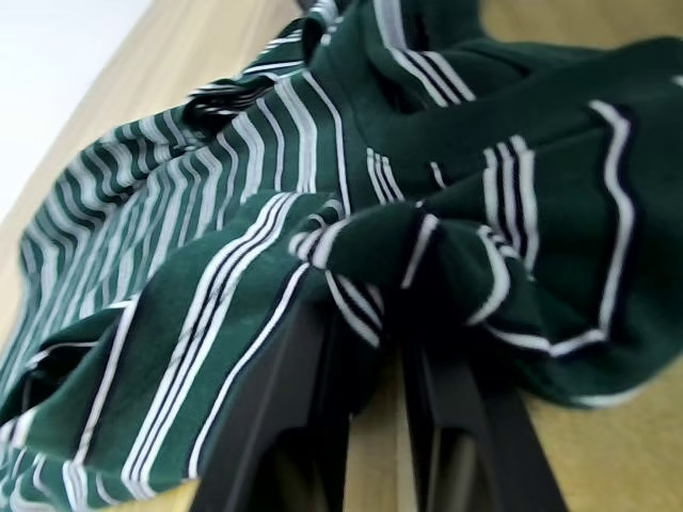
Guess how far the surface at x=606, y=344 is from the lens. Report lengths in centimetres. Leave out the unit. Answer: 7.8
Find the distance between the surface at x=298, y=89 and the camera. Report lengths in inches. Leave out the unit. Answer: 6.4
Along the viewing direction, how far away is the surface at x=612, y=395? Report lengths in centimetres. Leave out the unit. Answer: 7.6
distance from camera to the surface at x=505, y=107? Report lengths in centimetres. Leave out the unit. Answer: 10.8
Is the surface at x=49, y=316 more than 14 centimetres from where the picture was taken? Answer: Yes.
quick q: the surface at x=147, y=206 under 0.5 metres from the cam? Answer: Yes.
